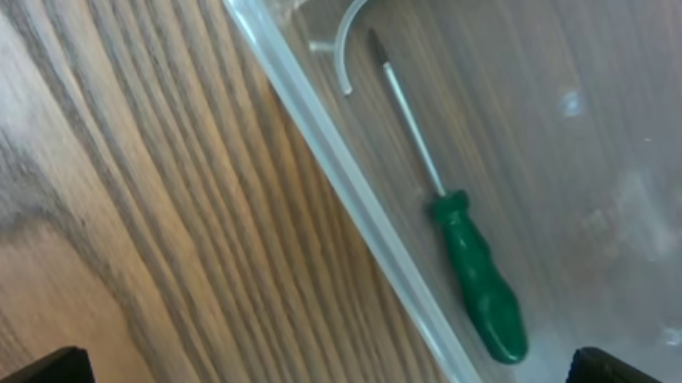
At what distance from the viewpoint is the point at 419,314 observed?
0.684 ft

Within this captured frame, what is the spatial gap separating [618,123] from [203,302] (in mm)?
180

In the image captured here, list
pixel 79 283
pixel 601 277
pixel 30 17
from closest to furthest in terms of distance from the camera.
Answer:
1. pixel 30 17
2. pixel 79 283
3. pixel 601 277

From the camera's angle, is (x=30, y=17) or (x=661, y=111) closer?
(x=30, y=17)

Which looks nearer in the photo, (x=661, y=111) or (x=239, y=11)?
(x=239, y=11)

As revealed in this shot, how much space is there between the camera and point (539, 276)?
0.210 m

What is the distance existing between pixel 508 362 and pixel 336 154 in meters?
0.108

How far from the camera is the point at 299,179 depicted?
192 mm

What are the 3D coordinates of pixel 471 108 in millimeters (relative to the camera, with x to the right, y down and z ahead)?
(50, -32, 192)

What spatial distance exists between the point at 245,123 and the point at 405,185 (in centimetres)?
6.6

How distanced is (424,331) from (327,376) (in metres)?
0.045

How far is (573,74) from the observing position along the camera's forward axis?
0.635 feet

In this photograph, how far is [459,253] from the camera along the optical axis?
191mm

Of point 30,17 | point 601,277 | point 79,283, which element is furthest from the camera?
point 601,277

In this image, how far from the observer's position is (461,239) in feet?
0.625

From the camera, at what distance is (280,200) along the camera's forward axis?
19.3 centimetres

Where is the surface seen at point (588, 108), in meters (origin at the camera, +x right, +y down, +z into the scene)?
(0.098, -0.033, 0.197)

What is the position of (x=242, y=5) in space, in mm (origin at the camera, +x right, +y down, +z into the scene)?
(-35, -66, 176)

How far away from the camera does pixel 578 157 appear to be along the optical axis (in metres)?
0.201

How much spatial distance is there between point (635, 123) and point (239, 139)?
6.16 inches

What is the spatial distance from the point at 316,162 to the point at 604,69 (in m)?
0.118

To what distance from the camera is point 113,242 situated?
189mm
